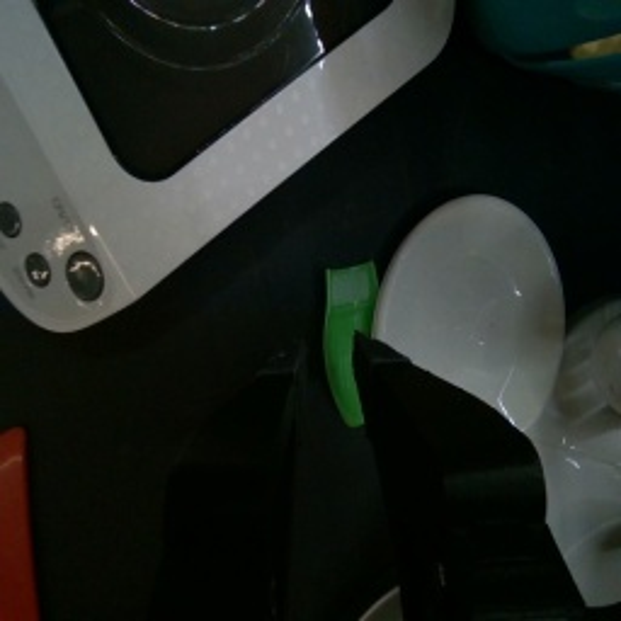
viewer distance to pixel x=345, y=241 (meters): 0.185
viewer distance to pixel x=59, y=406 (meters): 0.161
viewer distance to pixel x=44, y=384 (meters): 0.159
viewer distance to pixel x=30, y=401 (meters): 0.158
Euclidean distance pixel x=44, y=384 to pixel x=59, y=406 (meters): 0.009
